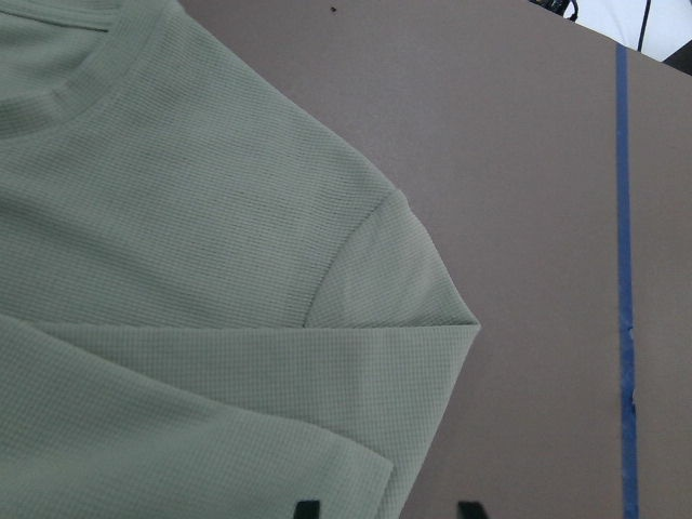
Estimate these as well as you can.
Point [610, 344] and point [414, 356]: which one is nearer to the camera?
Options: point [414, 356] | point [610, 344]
point [414, 356]
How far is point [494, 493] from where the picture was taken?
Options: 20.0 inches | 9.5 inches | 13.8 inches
9.5 inches
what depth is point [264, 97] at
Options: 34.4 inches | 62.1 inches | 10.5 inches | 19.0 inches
10.5 inches
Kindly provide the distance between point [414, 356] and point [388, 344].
0.6 inches
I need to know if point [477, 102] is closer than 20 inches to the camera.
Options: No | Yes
Yes
